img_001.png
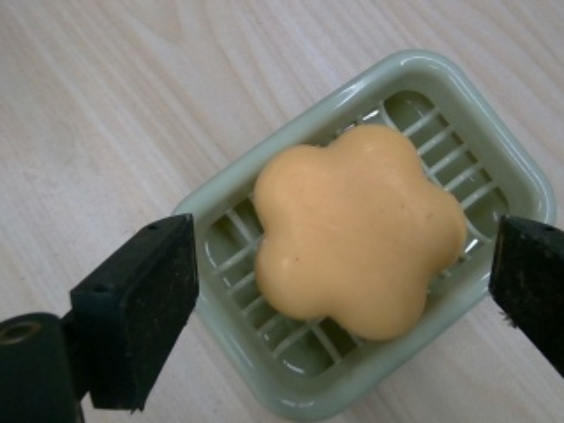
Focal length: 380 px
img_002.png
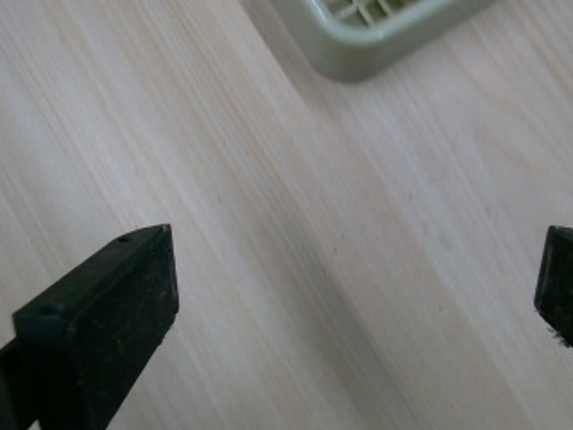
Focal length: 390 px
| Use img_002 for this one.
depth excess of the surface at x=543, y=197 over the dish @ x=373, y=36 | 1.1 in |
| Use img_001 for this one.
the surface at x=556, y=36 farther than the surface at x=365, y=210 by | 2.2 in |
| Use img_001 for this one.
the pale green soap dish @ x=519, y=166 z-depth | 5.0 in |
